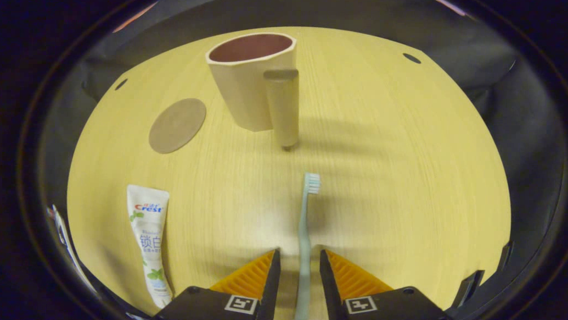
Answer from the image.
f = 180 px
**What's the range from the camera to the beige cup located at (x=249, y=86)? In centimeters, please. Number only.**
12.2

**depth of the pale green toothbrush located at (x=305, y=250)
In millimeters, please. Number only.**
130

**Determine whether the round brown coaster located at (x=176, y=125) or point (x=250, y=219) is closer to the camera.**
point (x=250, y=219)

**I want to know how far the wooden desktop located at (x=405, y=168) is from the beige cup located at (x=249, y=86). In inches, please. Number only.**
7.1

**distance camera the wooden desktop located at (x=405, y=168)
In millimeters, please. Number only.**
162

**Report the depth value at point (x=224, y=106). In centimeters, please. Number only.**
20.6

